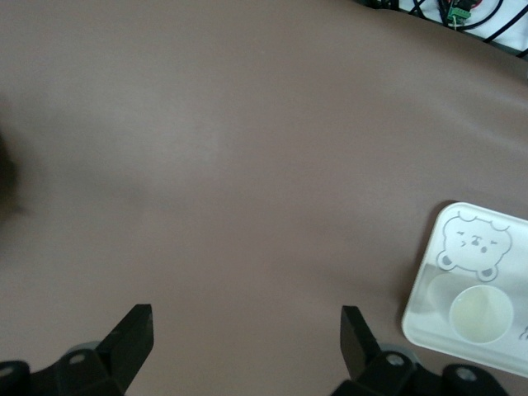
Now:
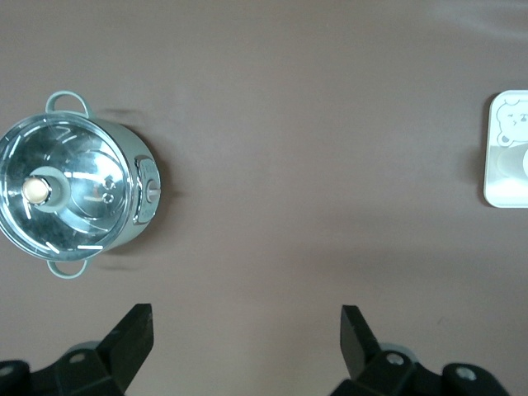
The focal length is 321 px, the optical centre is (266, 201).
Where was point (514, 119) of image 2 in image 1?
[464, 239]
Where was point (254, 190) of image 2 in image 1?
[117, 230]
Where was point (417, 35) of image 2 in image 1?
[374, 98]
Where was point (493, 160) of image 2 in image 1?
[425, 282]
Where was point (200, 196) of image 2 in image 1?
[47, 218]
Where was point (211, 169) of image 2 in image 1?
[70, 189]
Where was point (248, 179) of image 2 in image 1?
[113, 215]
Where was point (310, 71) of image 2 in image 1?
[227, 102]
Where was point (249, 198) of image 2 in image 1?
[108, 239]
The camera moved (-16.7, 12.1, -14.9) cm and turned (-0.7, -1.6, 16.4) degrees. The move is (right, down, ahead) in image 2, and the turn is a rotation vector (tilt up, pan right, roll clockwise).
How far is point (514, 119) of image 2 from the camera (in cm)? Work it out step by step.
In image 1: (464, 239)
Lens distortion: small
Without the rotation = (464, 239) rotated by (0.7, 1.6, -16.4) degrees = (479, 176)
Parallax in y = 176 - 119 = 57 px
Pixels from centre = 176 - 201 = -25 px
Depth = (focal length · move down - pixels from centre · move ahead) / parallax = (321 · 12.1 - (-25) · (-14.9)) / 57 = (3884.1 - 372.5) / 57 = 3511.6 / 57 = 61.6 cm
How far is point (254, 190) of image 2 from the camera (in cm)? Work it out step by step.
In image 1: (117, 230)
Lens distortion: small
Without the rotation = (117, 230) rotated by (0.7, 1.6, -16.4) degrees = (141, 265)
Parallax in x = 141 - 254 = -113 px
Pixels from centre = 141 - 266 = -125 px
Depth = (focal length · move right - pixels from centre · move ahead) / parallax = (321 · (-16.7) - (-125) · (-14.9)) / (-113) = (-5360.7 - 1862.5) / (-113) = -7223.2 / (-113) = 63.9 cm
